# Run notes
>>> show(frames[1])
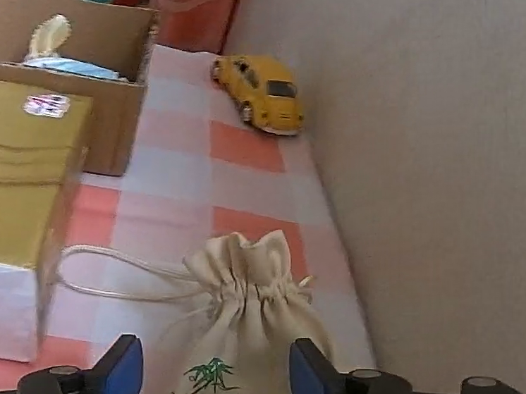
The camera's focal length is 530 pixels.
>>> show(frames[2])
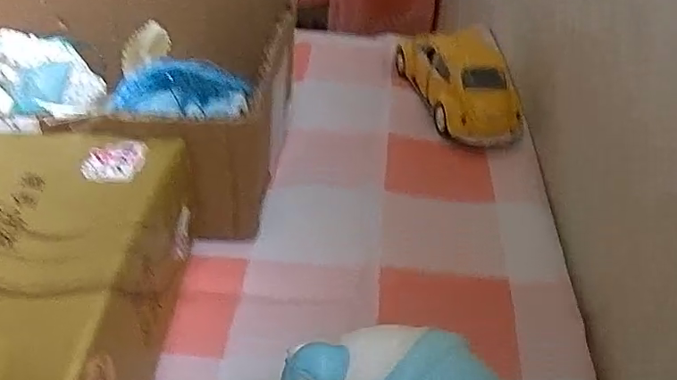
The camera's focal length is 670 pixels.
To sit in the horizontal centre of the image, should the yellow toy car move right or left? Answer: left
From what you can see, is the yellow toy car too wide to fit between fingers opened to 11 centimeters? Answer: no
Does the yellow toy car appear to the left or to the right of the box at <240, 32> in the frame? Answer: right
